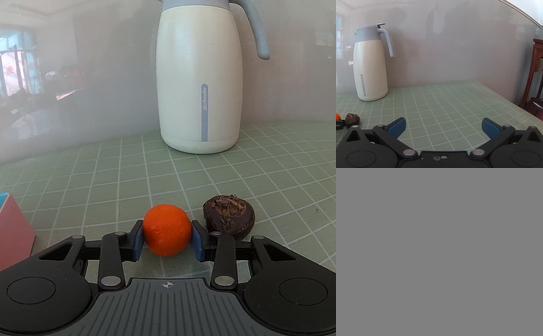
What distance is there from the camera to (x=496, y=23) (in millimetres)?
565

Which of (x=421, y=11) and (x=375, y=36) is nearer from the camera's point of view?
(x=375, y=36)

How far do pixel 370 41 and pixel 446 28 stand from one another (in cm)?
32.9

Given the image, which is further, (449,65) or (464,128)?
(449,65)

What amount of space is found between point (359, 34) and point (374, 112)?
26.3 centimetres

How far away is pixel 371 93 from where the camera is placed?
0.355 m

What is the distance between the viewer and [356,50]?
1.041 ft

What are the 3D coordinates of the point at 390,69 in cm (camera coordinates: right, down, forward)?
(-20.9, -6.5, 47.3)

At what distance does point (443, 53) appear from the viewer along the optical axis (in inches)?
20.87

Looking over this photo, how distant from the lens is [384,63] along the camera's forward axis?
391 mm

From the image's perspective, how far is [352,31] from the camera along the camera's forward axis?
1.199ft

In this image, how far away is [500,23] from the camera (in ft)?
1.884

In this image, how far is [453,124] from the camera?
279 millimetres

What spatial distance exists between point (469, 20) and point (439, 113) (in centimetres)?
47.1

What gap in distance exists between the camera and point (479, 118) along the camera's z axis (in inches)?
11.94

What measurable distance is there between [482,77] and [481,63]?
3.22 inches

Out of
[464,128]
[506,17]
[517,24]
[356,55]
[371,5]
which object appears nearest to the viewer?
[464,128]

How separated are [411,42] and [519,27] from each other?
75.0cm

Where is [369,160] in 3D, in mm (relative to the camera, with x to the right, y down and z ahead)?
(-36, 37, 41)

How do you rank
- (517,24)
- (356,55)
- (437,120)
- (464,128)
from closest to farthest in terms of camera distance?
1. (464,128)
2. (437,120)
3. (356,55)
4. (517,24)

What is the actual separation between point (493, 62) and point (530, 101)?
385mm

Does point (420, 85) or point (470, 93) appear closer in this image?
point (470, 93)

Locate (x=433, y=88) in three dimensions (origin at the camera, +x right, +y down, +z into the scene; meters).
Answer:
(-0.023, 0.019, 0.498)
